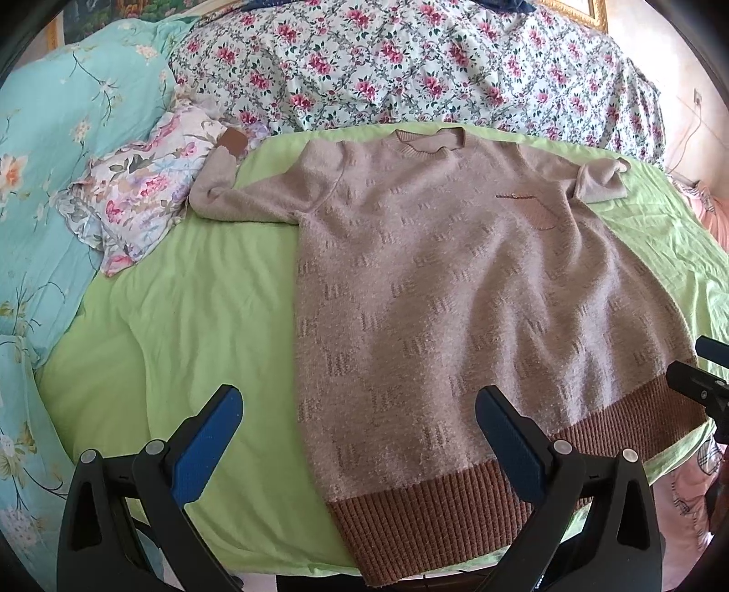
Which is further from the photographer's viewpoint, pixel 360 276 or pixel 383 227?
pixel 383 227

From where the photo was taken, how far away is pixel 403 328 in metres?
0.24

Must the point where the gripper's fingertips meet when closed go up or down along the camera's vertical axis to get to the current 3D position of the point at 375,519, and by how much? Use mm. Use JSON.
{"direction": "down", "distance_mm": 111}

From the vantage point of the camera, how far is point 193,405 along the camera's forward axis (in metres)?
0.21

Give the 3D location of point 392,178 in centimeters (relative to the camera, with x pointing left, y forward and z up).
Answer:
(-5.2, 40.7, 19.8)

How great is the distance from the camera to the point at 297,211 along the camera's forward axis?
36.9 cm

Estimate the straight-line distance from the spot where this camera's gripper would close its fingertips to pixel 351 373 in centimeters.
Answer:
9.3

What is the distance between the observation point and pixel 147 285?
0.33m

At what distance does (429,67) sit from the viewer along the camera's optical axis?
0.42 metres

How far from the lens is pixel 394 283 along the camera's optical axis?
282mm

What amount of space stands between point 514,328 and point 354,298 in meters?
0.15

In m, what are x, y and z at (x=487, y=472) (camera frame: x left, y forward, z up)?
(-0.090, 0.157, -0.118)

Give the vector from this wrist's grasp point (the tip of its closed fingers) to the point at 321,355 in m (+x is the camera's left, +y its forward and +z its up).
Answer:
(0.032, 0.104, -0.008)

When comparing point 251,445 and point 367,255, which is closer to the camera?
point 251,445

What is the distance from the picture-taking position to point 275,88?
463mm

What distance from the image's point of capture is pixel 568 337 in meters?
0.21

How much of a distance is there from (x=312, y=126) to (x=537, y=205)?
503 mm

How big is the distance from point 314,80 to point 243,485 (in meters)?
0.66

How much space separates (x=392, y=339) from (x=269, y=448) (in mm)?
136

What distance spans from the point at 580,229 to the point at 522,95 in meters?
0.40

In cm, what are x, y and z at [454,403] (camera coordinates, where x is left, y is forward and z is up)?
(-7.2, 19.4, -7.4)

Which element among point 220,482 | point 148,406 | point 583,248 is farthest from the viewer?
point 583,248

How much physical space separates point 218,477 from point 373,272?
9.55 inches

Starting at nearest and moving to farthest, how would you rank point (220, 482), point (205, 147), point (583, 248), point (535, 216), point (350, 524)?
point (350, 524) → point (220, 482) → point (583, 248) → point (535, 216) → point (205, 147)

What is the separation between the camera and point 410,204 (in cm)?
37.0

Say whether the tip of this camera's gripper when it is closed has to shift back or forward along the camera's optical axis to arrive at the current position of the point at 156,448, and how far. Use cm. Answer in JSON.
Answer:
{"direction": "back", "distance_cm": 7.1}

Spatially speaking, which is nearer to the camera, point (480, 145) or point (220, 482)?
point (220, 482)
